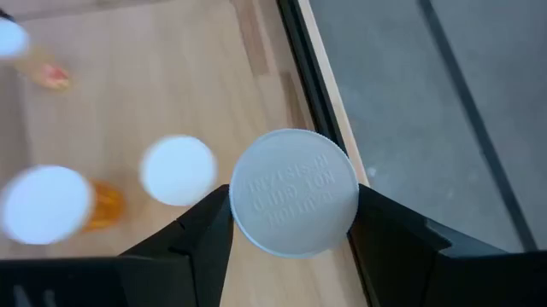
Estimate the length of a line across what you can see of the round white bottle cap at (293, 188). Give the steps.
True size ≈ 4.2 cm
Opposite edges: (293, 130), (293, 257)
Size in pixels = 257 − 130 = 127 px
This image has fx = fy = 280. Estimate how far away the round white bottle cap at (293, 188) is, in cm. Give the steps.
Depth = focal length × true size / size in pixels = 280 × 4.2 / 127 = 9.3 cm
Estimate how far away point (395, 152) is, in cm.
124.7
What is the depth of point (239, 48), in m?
0.27
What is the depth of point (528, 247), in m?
1.24
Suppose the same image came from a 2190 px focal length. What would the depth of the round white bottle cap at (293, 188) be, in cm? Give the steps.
Depth = focal length × true size / size in pixels = 2190 × 4.2 / 127 = 72.4 cm
